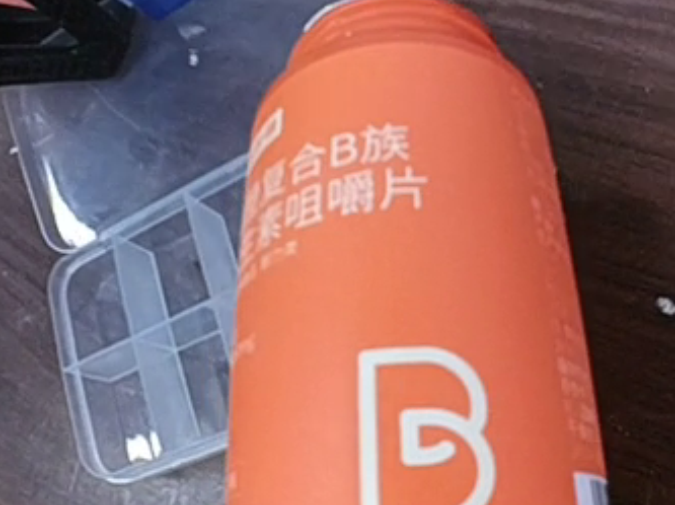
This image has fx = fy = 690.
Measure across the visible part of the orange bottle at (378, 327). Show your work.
Real size: about 4.5 cm
Edges: (238, 327), (580, 327)
Apparent size = 580 - 238 = 342 px
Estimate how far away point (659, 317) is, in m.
0.147
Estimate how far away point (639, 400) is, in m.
0.141
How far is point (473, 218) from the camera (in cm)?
8.7
